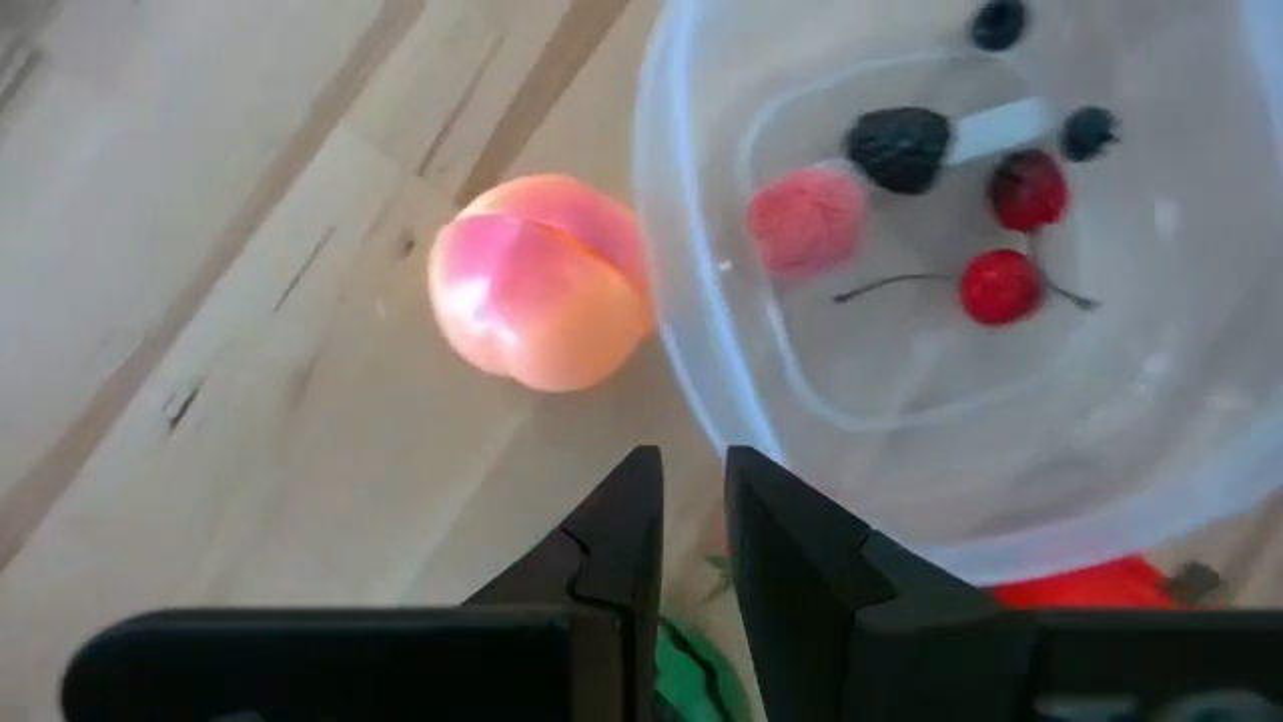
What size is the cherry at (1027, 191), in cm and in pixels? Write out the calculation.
Actual size: about 2.2 cm
Opposite edges: (1009, 155), (1044, 225)
Apparent size = sqrt((1044 - 1009)^2 + (225 - 155)^2) = 78 px
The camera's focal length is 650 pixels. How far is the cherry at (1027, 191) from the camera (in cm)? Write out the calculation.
Distance from the camera = focal length * actual size / apparent size = 650 * 2.2 / 78 = 18.3 cm
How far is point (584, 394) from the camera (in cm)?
18.2
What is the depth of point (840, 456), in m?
0.19
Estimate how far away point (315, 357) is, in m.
0.17
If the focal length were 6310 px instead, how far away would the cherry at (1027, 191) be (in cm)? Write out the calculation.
Distance from the camera = focal length * actual size / apparent size = 6310 * 2.2 / 78 = 178.0 cm
